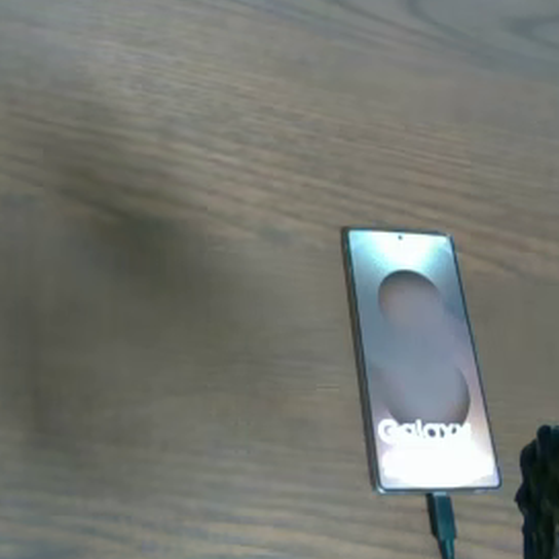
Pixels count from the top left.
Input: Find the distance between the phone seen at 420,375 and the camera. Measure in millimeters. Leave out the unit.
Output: 400
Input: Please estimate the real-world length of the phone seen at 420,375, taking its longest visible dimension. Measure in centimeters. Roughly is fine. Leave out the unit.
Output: 16
